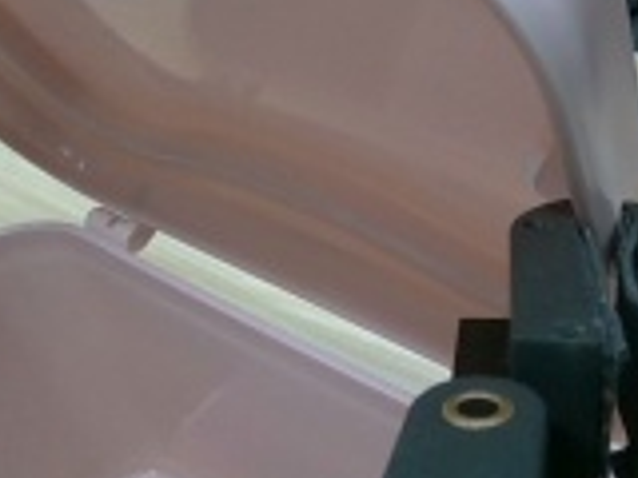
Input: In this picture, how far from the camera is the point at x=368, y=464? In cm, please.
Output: Looks like 24 cm.
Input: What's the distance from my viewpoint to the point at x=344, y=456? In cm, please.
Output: About 25 cm from the camera.
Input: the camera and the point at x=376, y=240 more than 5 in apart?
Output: Yes
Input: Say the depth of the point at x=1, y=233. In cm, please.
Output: Looks like 29 cm.
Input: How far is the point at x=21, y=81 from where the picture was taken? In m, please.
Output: Approximately 0.23 m.
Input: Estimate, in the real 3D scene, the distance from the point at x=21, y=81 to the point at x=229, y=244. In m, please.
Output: Estimated: 0.06 m.
